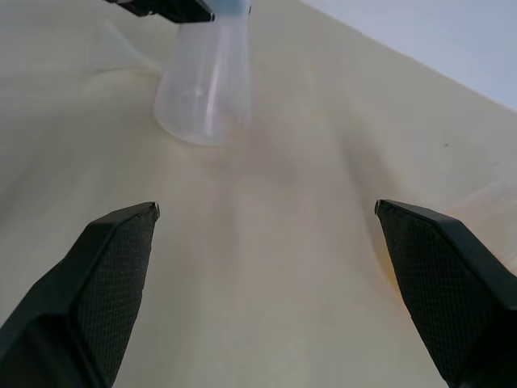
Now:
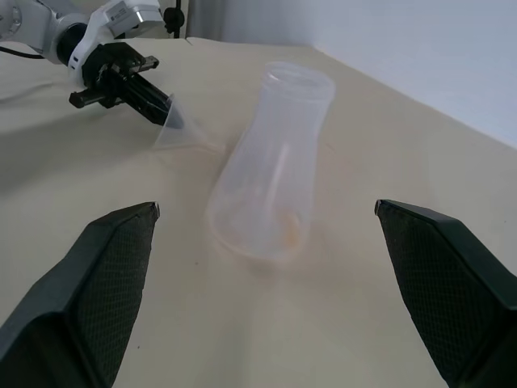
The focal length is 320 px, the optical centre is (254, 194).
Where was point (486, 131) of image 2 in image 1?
[417, 56]
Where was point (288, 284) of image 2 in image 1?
[251, 219]
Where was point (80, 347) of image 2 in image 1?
on the gripper
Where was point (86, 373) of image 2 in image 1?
on the gripper
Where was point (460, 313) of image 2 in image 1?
on the gripper
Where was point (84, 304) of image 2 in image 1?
on the gripper
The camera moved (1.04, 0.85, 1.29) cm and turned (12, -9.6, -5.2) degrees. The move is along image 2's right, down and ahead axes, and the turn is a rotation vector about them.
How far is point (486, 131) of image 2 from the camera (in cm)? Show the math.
In image 1: (417, 56)
Lens distortion: small
Corrected for the turn = (417, 56) rotated by (-12, 9.6, 5.2) degrees = (488, 138)
Disparity in y = 138 − 131 = 7 px, too small to triangulate
Depth ≈ 56.2 cm
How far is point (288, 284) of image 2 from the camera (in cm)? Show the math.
In image 1: (251, 219)
Lens distortion: small
Corrected for the turn = (251, 219) rotated by (-12, 9.6, 5.2) degrees = (301, 292)
Disparity in x = 301 − 288 = 13 px
Pixels from centre = 301 − 254 = 47 px
Depth = (focal length × move right − pixels from centre × move ahead) ÷ disparity = (320 × 1.04 − 47 × 1.29) ÷ 13 = (332.8 − 60.63) ÷ 13 = 272.17 ÷ 13 = 20.9 cm
